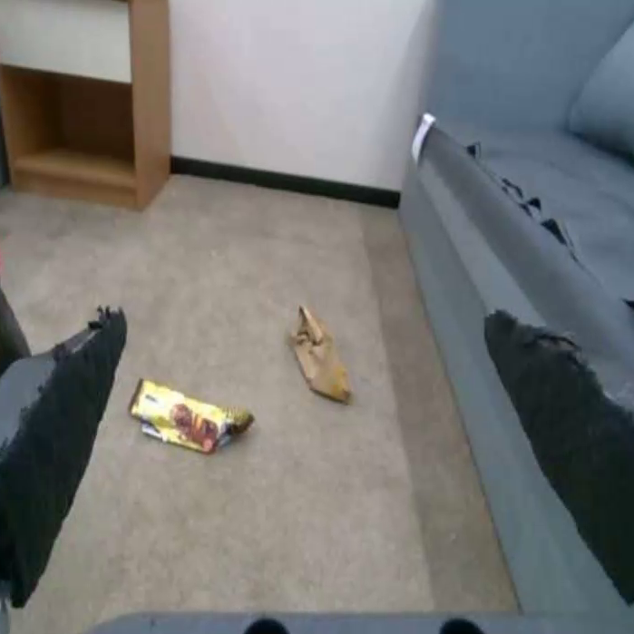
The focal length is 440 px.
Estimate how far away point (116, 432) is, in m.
0.702
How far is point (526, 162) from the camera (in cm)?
81.6
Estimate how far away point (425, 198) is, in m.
1.133
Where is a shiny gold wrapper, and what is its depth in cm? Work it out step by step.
Location: (172, 418)
Edges: (130, 403), (235, 435)
Span in the image = sqrt((235 - 130)^2 + (435 - 403)^2) = 110 px
Physical span ≈ 17.9 cm
Distance from the camera = focal length * physical span / span in the image = 440 * 17.9 / 110 = 71.6 cm
